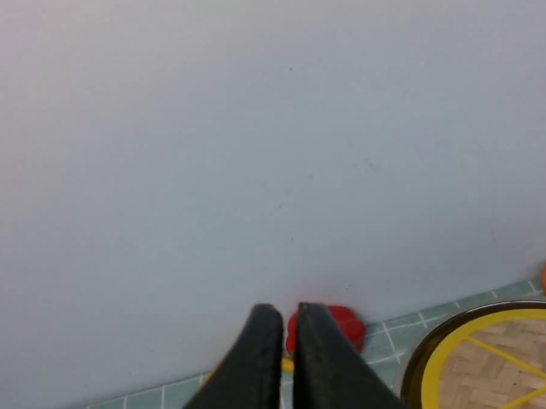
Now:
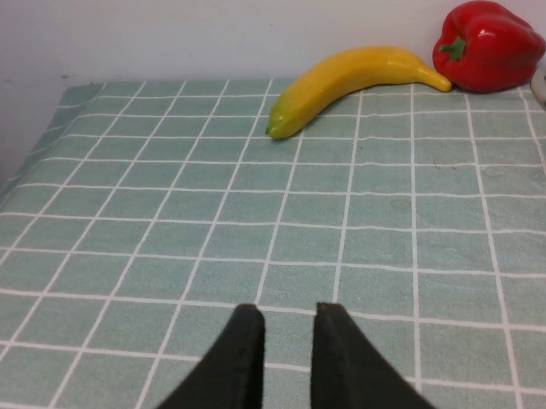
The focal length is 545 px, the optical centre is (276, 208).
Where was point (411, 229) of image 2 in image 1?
out of view
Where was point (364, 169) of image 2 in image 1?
out of view
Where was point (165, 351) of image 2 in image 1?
out of view
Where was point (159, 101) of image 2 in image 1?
out of view
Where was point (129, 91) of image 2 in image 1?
out of view
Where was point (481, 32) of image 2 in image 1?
hidden
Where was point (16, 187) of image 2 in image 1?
out of view
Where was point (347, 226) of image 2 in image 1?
out of view
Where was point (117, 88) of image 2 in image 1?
out of view
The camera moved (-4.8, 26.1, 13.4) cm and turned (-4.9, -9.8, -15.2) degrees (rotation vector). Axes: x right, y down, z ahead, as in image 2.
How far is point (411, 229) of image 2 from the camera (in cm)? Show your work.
Same point in image 1: out of view, so can't triangulate
Depth by eye ~ 36.6 cm
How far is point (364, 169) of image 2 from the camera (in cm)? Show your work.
Same point in image 1: out of view, so can't triangulate
Depth by eye ~ 42.4 cm
